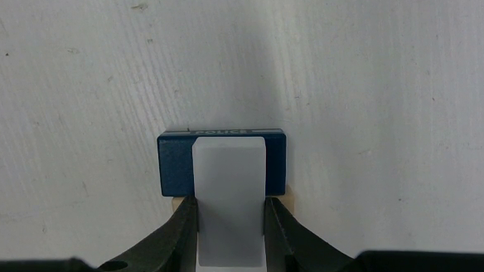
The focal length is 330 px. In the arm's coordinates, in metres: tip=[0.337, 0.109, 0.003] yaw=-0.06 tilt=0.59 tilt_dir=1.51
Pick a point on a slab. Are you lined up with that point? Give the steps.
Slab: at (229, 177)
Going straight down, the gripper lands at: (234, 196)
Offset right in the image: about -0.002 m
Offset up in the image: about 0.012 m
Image right, in the arm's axes = (cos(yaw), sin(yaw)) = (cos(-0.06), sin(-0.06)) = (0.998, -0.060)
Image up, in the arm's axes = (-sin(yaw), cos(yaw)) = (0.060, 0.998)
Move = offset right * image right + offset up * image up = -0.002 * (0.998, -0.060) + 0.012 * (0.060, 0.998) = (-0.001, 0.012) m
Goal = tip + move = (0.337, 0.109) + (-0.001, 0.012) = (0.336, 0.121) m
Length of the move = sqrt((-0.001)^2 + 0.012^2) = 0.012 m
Lined up (within 0.02 m)? 0.012 < 0.02, so yes
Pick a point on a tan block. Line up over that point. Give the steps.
Tan block: at (290, 199)
Going straight down, the gripper lands at: (234, 196)
Offset right in the image: about 0.026 m
Offset up in the image: about -0.005 m
Image right, in the arm's axes = (cos(yaw), sin(yaw)) = (cos(-0.06), sin(-0.06)) = (0.998, -0.060)
Image up, in the arm's axes = (-sin(yaw), cos(yaw)) = (0.060, 0.998)
Move = offset right * image right + offset up * image up = 0.026 * (0.998, -0.060) + (-0.005) * (0.060, 0.998) = (0.026, -0.007) m
Goal = tip + move = (0.337, 0.109) + (0.026, -0.007) = (0.363, 0.102) m
Length of the move = sqrt(0.026^2 + (-0.007)^2) = 0.027 m
Already lined up (within 0.02 m)? 0.027 >= 0.02, so no
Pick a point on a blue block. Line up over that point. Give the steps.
Blue block: at (177, 164)
Going straight down, the gripper lands at: (234, 196)
Offset right in the image: about -0.026 m
Offset up in the image: about 0.014 m
Image right, in the arm's axes = (cos(yaw), sin(yaw)) = (cos(-0.06), sin(-0.06)) = (0.998, -0.060)
Image up, in the arm's axes = (-sin(yaw), cos(yaw)) = (0.060, 0.998)
Move = offset right * image right + offset up * image up = -0.026 * (0.998, -0.060) + 0.014 * (0.060, 0.998) = (-0.025, 0.016) m
Goal = tip + move = (0.337, 0.109) + (-0.025, 0.016) = (0.312, 0.125) m
Length of the move = sqrt((-0.025)^2 + 0.016^2) = 0.030 m
Already lined up (within 0.02 m)? 0.030 >= 0.02, so no
